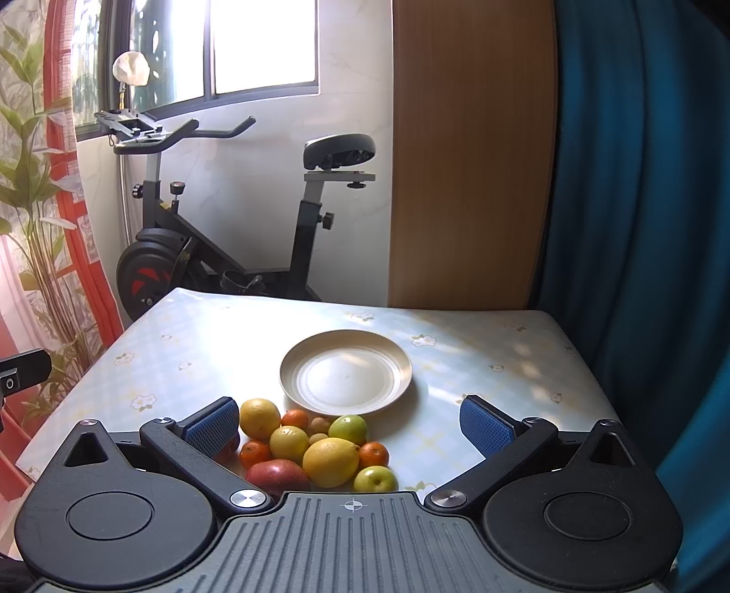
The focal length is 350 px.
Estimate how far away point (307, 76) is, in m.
1.088
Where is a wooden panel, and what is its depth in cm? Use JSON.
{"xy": [470, 160], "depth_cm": 55.4}
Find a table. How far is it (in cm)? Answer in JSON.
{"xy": [205, 347], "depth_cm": 59.3}
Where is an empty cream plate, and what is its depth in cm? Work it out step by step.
Location: (346, 372)
Opposite edges: (279, 377), (412, 367)
Span in the image = √((412 - 279)² + (377 - 367)²) = 133 px
True span ≈ 19.8 cm
Distance = focal length · true span / span in the image = 350 · 19.8 / 133 = 52.1 cm
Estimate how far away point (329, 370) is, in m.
0.532
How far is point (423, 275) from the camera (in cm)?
68.7
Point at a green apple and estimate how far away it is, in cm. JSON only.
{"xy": [375, 479], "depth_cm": 32.7}
